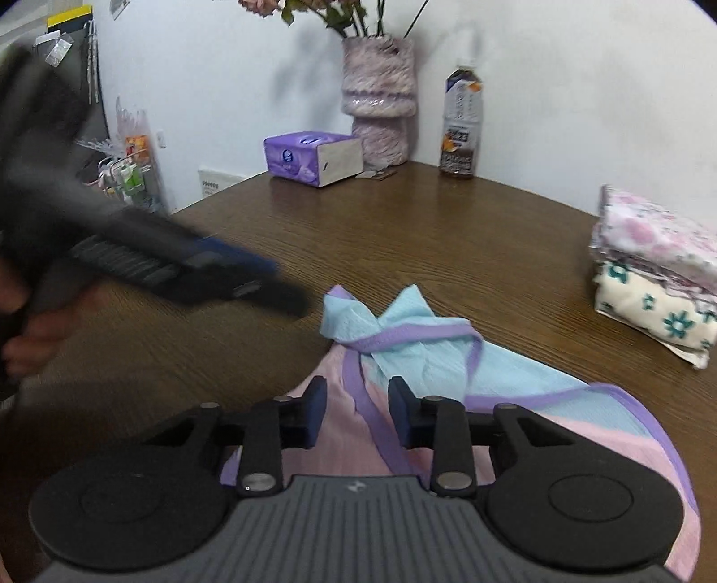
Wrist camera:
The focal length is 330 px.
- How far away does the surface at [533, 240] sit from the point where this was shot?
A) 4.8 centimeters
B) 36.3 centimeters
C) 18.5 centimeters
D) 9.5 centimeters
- B)
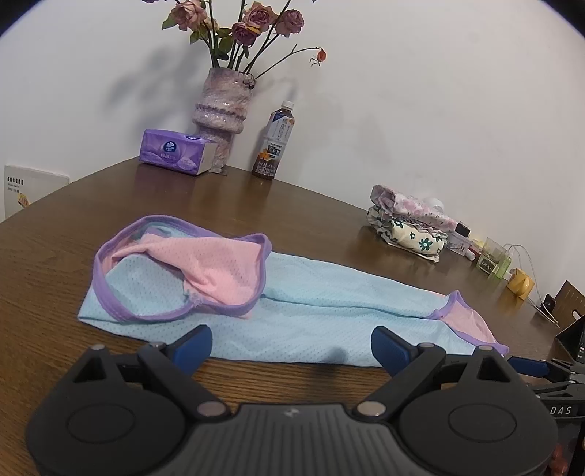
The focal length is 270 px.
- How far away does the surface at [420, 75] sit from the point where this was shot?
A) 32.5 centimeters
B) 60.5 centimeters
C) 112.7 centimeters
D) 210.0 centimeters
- B)
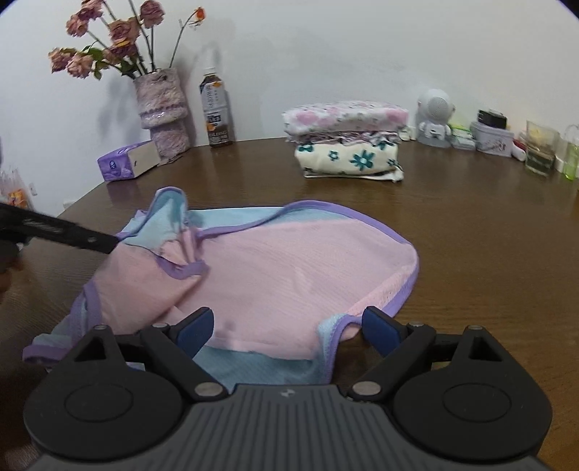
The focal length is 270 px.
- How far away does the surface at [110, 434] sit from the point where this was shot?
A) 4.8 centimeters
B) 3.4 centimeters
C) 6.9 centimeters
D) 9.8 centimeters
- B)
